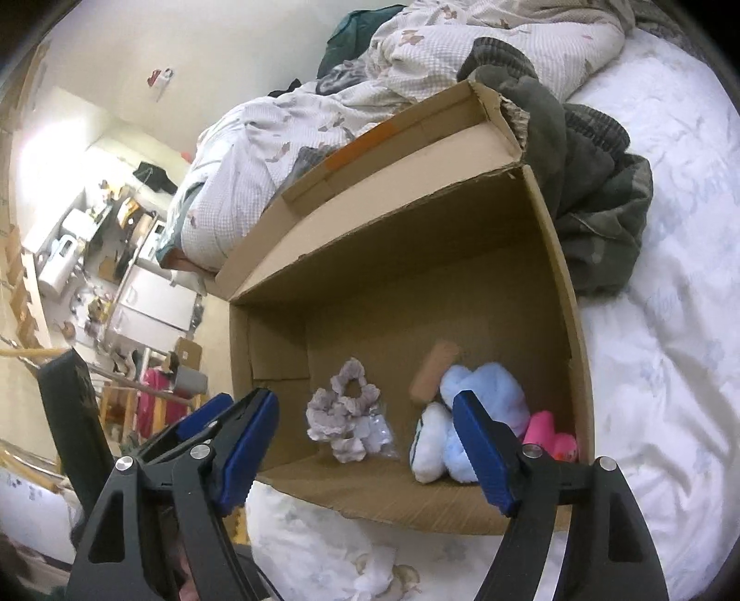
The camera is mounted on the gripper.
What is the Euclidean distance between the spot at 285,306 and the pink toy located at 550,437, in centimetres? Number only. 28.3
What's the distance to the light blue plush located at 497,393 from the camera position, in centimetres? Number only. 17.2
Tell me how far into the scene the pink toy located at 550,437 sits, measured from the camera. Answer in centimetres. Number only. 14.3
The spot at 372,161 is how far from the light blue plush located at 497,393, in centimetres? Number only. 27.9
I'd like to know the distance between the spot at 601,233 and the spot at 483,466. Answer in centimetres. Number only. 18.4
Which sits closer to the camera, the spot at 285,306 or the spot at 601,233, in this frame? spot at 601,233
What's the distance from my viewpoint to the spot at 372,161, in centimetres? Number only. 29.8
